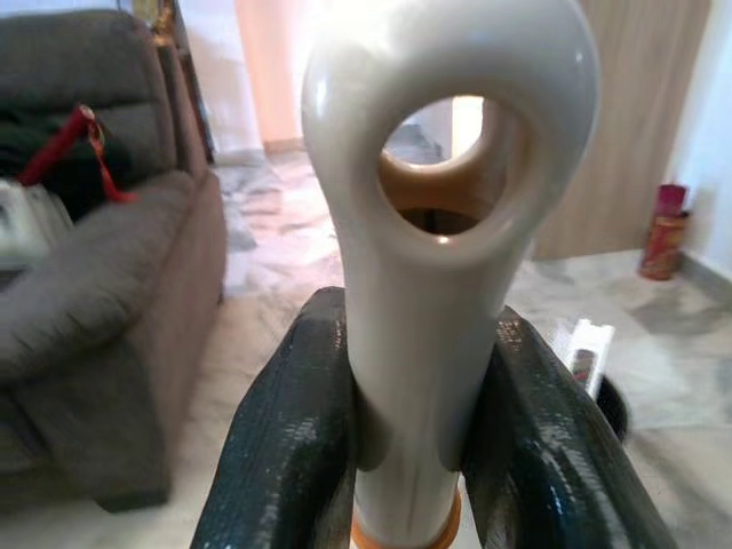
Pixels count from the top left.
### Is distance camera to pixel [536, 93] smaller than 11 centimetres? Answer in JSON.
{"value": true}

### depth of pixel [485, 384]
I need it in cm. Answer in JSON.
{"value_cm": 7.1}

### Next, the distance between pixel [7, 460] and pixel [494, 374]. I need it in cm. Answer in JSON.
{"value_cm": 103.5}

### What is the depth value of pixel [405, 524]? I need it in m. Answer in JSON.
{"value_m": 0.088}

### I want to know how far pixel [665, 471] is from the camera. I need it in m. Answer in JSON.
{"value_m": 0.927}

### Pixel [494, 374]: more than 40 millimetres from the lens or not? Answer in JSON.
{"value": true}

